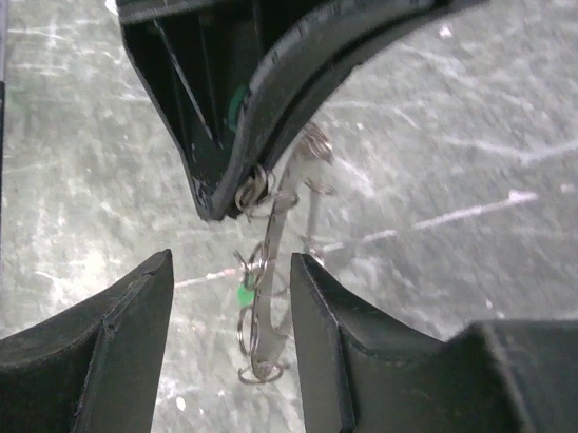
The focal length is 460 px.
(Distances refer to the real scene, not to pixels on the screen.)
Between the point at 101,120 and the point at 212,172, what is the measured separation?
0.30m

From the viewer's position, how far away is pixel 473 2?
0.11 m

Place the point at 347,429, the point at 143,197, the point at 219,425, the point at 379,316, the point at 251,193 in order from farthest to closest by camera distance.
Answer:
1. the point at 143,197
2. the point at 219,425
3. the point at 251,193
4. the point at 379,316
5. the point at 347,429

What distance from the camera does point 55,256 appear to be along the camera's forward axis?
36.0 centimetres

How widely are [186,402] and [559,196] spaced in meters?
0.32

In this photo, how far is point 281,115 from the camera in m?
0.14

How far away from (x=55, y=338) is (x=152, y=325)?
39mm

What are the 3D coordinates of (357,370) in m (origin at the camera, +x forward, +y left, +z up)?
(0.061, -0.009, -0.020)

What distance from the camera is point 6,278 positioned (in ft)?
1.16

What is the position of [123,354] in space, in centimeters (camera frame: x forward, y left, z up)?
(8.9, 3.3, -2.8)

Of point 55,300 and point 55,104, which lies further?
point 55,104

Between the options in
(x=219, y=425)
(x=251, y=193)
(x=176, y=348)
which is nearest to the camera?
(x=251, y=193)

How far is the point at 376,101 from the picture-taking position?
41.3cm

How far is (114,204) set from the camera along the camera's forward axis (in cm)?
37.8

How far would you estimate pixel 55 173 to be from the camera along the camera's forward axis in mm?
393

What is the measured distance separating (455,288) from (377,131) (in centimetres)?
14.5

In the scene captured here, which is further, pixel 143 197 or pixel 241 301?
pixel 143 197

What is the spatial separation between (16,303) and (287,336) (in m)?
0.21

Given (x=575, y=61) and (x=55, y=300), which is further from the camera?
(x=575, y=61)

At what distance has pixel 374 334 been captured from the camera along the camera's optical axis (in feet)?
0.26

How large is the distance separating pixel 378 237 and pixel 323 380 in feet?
0.92

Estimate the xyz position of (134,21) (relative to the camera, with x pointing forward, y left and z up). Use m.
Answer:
(0.138, 0.049, 0.061)

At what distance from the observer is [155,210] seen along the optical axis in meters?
0.38
